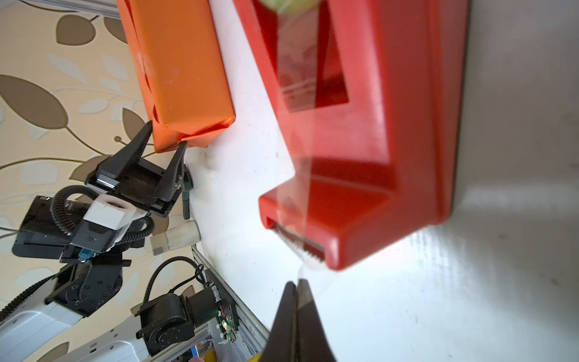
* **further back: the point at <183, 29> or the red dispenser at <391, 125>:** the point at <183, 29>
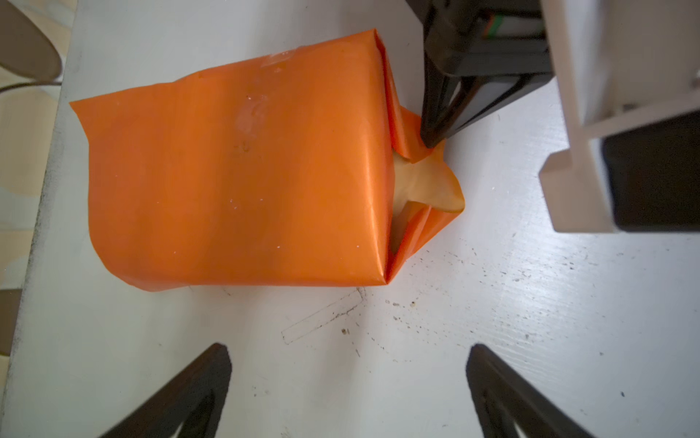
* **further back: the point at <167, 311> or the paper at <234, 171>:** the point at <167, 311>
